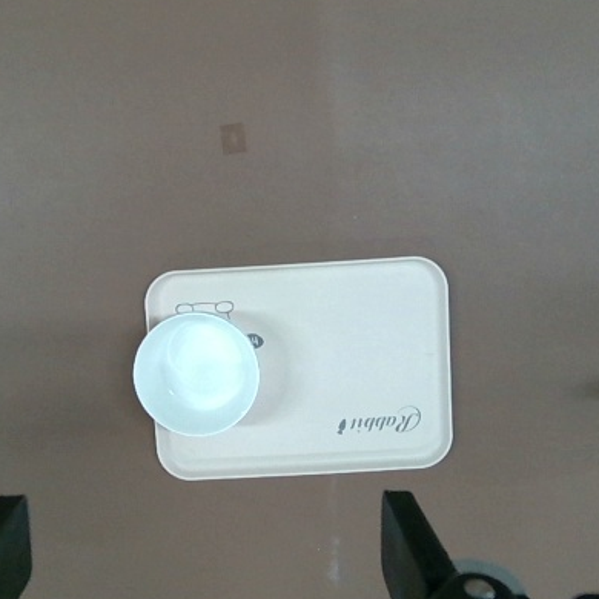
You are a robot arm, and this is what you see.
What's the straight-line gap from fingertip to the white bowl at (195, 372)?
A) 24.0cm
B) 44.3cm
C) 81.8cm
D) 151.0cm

B

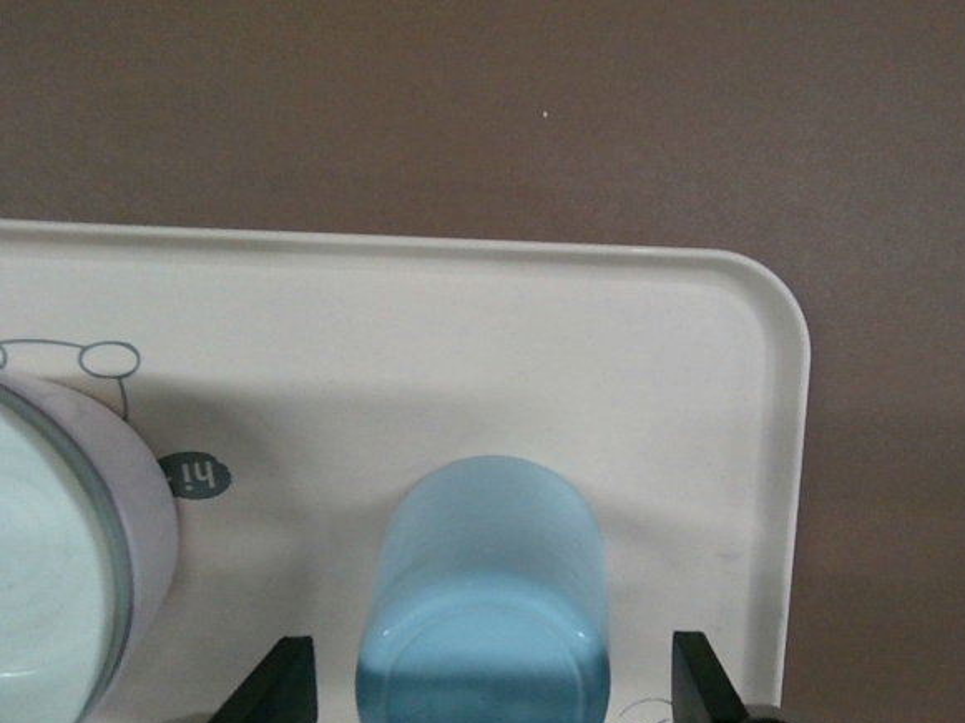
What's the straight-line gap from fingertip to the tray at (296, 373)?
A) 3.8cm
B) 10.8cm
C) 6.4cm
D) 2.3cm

B

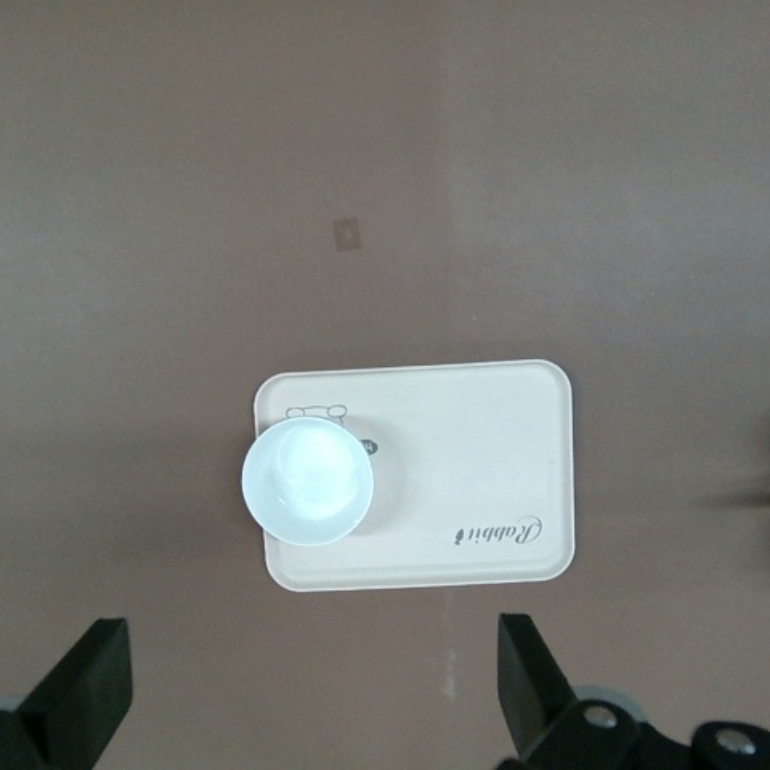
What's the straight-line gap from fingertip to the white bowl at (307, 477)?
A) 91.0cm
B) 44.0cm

B

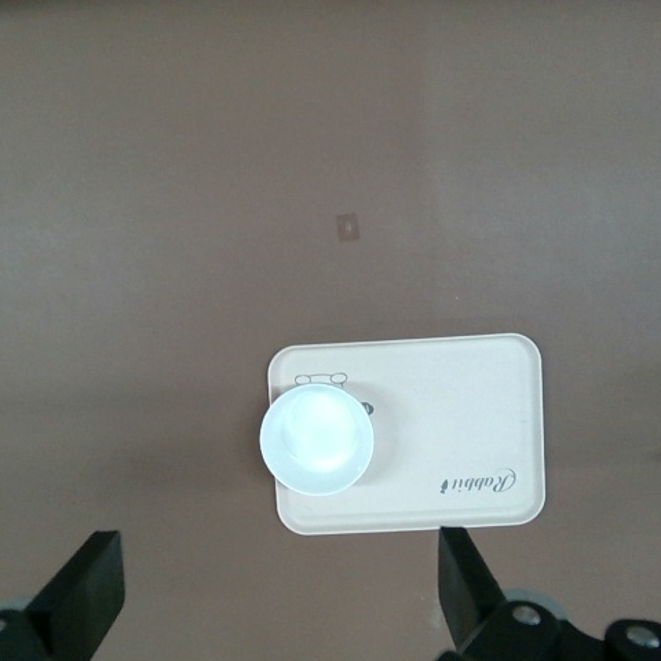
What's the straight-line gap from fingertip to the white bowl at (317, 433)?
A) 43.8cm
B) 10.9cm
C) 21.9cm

A

